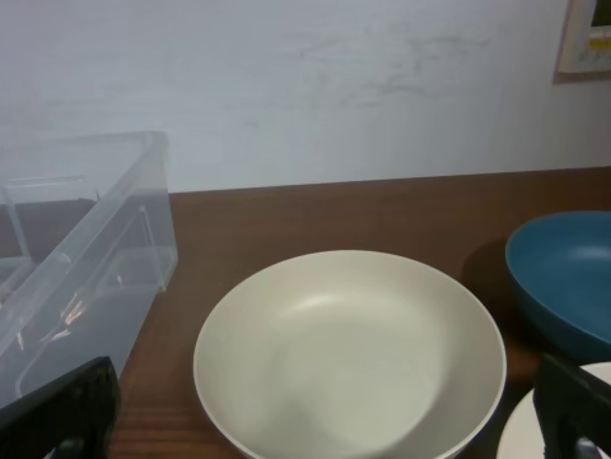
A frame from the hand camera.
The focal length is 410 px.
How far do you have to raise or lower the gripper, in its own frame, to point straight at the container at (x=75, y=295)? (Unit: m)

down 0.064

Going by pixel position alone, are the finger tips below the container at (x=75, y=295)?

yes

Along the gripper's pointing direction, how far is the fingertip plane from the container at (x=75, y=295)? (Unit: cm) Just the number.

12.9

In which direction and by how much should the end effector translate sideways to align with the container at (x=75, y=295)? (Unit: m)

left 0.142

